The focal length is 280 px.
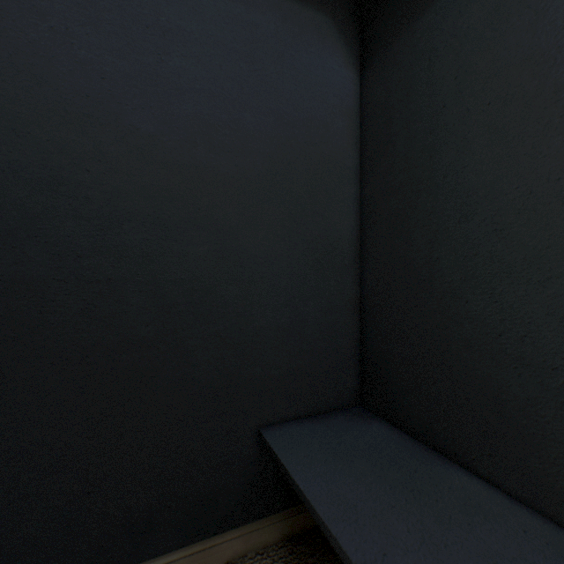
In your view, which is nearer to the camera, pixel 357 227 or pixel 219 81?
pixel 219 81

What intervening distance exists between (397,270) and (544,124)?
14.9 inches

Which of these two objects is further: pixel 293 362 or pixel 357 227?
pixel 357 227

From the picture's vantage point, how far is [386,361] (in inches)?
30.4

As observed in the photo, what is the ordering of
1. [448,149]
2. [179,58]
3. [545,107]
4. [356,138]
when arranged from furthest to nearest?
[356,138] > [179,58] > [448,149] > [545,107]

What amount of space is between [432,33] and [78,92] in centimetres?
78

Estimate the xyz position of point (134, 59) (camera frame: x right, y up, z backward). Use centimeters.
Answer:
(-32, 49, -62)

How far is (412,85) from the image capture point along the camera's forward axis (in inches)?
27.3

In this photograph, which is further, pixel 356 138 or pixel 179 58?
pixel 356 138

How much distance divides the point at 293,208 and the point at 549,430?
2.22ft

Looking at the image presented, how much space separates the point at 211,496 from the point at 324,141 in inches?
38.9

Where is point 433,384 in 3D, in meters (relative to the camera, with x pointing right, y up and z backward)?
(0.34, -0.23, -0.64)

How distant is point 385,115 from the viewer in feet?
2.54

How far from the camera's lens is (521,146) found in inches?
19.2

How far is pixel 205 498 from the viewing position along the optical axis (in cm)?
68

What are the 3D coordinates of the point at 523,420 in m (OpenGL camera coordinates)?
(0.42, -0.24, -0.48)

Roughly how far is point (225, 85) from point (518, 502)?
1.05 m

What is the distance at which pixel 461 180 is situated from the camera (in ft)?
1.91

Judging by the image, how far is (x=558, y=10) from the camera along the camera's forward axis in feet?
1.45

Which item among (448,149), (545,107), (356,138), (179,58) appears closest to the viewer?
(545,107)

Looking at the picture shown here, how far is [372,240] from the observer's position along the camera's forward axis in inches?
32.4

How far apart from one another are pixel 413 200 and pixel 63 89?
79cm

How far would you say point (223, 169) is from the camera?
70 cm
